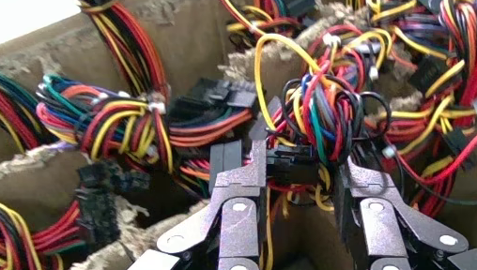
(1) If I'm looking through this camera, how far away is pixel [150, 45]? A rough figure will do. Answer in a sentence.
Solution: It's 283 mm away.
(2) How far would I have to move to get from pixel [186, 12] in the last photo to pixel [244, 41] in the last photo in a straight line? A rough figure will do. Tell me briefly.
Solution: 46 mm or so.
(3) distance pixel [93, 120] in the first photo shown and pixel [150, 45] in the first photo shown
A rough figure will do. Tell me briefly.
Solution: Roughly 113 mm in a straight line.
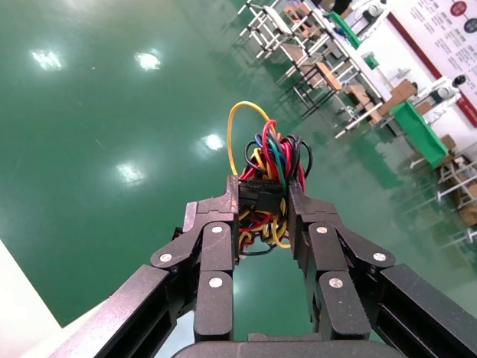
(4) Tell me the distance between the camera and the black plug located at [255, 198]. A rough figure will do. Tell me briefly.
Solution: Somewhere near 146 mm.
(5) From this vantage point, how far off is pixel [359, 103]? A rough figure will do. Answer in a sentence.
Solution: It's 2972 mm away.
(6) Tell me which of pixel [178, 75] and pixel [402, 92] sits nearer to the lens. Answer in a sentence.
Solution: Pixel [178, 75] is closer to the camera.
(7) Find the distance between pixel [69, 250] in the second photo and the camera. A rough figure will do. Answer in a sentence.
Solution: It's about 956 mm away.
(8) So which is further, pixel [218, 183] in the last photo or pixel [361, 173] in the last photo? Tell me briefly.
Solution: Farther: pixel [361, 173] in the last photo
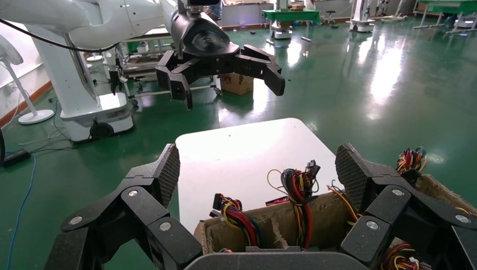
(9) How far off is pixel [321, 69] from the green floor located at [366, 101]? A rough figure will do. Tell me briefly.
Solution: Roughly 951 mm.
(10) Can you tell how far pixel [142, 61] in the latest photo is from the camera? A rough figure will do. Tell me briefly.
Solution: Depth: 2758 mm.
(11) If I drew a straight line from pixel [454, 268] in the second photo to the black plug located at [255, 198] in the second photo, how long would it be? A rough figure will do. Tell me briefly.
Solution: roughly 2926 mm
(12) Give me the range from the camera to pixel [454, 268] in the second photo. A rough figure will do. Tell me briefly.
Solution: 2486 mm.
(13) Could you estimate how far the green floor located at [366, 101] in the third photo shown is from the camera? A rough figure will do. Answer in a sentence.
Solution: That's 2327 mm.
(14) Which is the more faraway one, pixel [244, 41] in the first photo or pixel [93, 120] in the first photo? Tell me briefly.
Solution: Looks like pixel [244, 41] in the first photo.
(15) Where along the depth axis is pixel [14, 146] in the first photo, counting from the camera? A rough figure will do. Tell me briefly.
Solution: 280 mm, roughly.
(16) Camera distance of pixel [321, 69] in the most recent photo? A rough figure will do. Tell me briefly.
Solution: 3108 mm, roughly.
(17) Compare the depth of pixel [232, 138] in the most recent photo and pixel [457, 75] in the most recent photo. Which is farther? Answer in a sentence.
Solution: Pixel [457, 75] in the most recent photo is further.
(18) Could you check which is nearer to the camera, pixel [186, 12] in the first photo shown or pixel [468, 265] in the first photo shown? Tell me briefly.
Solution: Should be pixel [468, 265] in the first photo shown.
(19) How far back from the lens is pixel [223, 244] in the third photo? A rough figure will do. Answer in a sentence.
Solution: Pixel [223, 244] in the third photo sits about 355 mm away.
